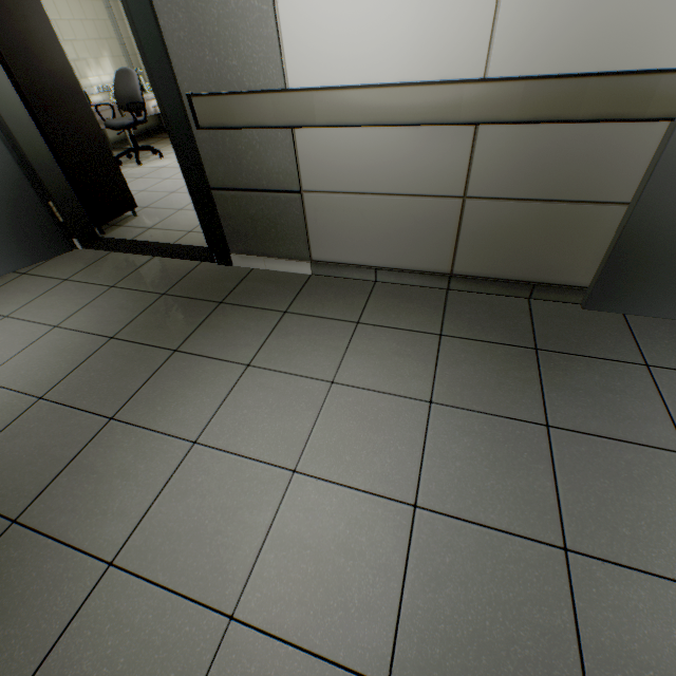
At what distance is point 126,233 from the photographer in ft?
11.2

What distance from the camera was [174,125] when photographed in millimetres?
2129

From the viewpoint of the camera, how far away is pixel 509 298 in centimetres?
218

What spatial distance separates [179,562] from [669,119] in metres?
2.61

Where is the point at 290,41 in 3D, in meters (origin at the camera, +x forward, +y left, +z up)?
(1.69, 0.23, 1.48)

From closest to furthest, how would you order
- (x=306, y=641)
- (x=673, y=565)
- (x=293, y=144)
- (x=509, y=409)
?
(x=306, y=641) → (x=673, y=565) → (x=509, y=409) → (x=293, y=144)

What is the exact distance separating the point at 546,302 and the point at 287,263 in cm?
179

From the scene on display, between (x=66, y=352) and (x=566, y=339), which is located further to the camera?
(x=66, y=352)

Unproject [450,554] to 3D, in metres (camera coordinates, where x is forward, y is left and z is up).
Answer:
(1.15, -0.38, -0.74)

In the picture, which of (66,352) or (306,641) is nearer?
(306,641)

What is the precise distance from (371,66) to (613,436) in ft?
6.64

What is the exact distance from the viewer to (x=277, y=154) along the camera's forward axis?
2.08 m

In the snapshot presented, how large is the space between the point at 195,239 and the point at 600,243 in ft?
10.3

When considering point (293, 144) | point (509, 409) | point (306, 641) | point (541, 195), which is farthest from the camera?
point (293, 144)

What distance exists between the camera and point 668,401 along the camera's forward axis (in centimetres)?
153

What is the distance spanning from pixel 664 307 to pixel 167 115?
3142mm

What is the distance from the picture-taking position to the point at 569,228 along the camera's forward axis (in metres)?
1.85

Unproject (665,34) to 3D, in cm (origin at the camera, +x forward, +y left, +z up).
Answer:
(131, -127, 117)

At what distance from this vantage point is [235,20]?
5.59ft

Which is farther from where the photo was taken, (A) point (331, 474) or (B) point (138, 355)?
(B) point (138, 355)

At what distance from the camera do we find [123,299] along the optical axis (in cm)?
251

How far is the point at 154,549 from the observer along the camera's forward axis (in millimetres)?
1229

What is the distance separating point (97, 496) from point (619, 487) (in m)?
2.06
